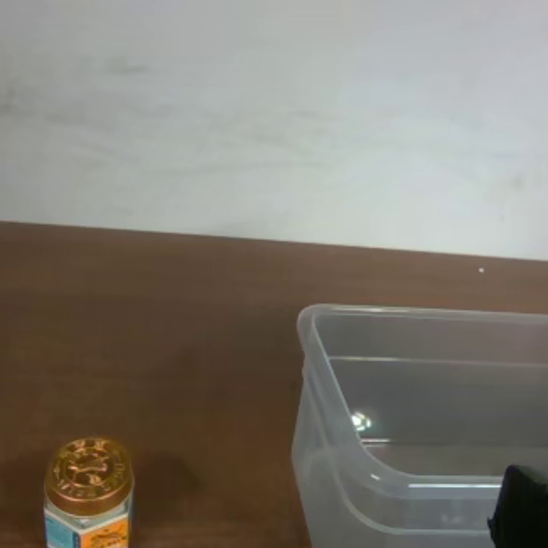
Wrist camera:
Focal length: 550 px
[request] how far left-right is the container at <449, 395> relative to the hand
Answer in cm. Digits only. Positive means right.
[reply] 13.5
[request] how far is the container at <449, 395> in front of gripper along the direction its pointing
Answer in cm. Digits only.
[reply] 21.7
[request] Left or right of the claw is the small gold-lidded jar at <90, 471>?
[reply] left
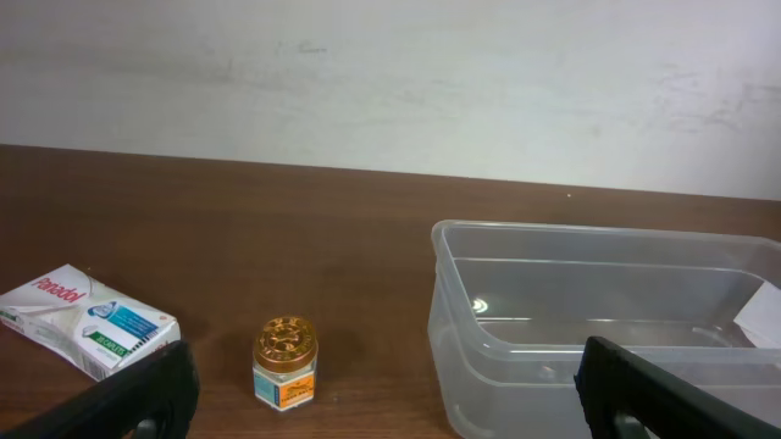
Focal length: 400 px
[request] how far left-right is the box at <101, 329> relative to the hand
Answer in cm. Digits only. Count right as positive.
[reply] -19.1
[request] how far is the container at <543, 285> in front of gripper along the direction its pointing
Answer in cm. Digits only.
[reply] 21.7
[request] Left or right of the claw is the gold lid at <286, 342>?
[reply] left
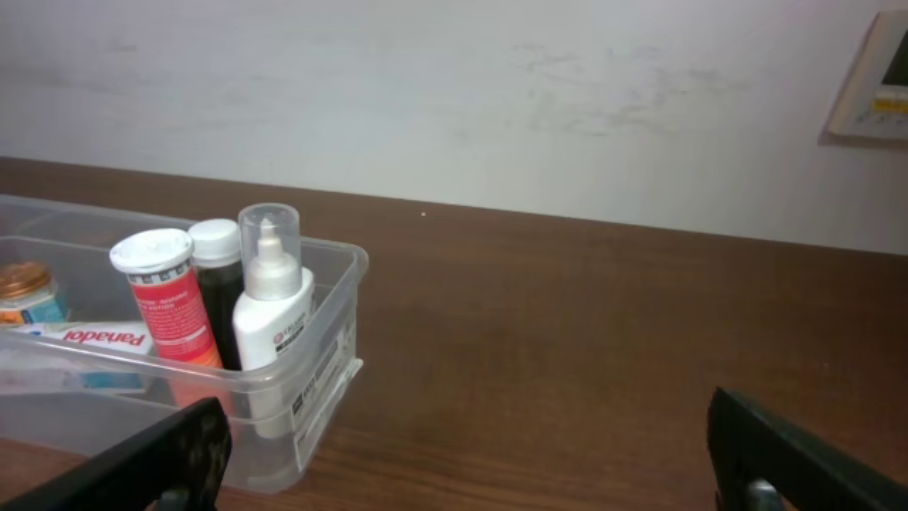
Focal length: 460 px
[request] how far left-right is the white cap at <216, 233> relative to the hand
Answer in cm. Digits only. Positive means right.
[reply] -14.3
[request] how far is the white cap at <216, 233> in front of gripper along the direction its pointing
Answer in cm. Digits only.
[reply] 18.5
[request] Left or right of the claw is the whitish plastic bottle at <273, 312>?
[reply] left
